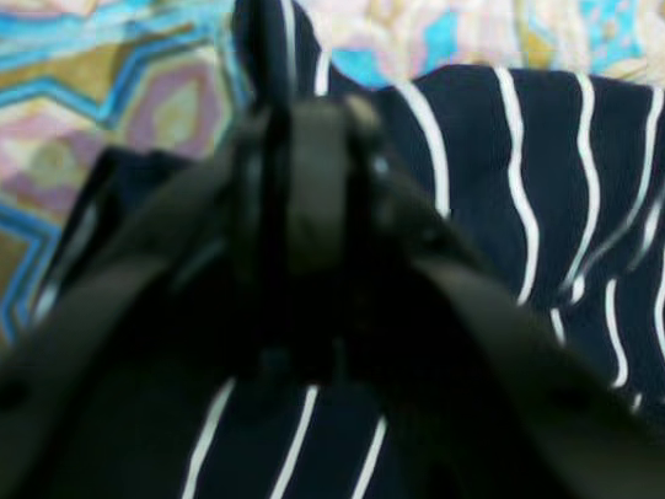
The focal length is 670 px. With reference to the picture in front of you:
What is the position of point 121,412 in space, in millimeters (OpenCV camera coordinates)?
(-23, 17, 72)

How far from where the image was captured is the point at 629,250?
0.794 feet

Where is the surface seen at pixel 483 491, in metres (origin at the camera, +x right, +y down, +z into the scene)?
(0.015, 0.024, 0.072)

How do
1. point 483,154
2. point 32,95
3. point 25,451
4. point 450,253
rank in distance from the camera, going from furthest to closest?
point 483,154
point 32,95
point 450,253
point 25,451

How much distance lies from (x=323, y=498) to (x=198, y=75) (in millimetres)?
121

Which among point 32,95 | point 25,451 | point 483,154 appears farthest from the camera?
point 483,154

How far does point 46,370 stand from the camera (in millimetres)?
67

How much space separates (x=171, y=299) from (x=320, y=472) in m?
0.124

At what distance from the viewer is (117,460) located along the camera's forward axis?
0.237ft

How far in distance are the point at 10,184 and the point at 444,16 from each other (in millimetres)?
135

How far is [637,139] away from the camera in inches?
9.17

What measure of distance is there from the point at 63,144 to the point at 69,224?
20mm

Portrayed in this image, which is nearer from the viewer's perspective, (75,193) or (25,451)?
(25,451)

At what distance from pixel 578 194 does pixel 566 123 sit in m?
0.024

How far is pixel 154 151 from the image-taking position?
17.1 cm

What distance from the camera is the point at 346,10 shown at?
0.190 metres

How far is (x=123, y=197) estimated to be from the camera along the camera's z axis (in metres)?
0.168

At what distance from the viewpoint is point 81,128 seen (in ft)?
0.534

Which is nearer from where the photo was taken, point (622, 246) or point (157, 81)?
point (157, 81)

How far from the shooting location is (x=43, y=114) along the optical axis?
0.158 meters

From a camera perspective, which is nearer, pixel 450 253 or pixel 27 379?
pixel 27 379

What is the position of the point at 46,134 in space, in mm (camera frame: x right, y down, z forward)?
(-70, -28, 159)

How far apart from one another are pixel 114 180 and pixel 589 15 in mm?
172
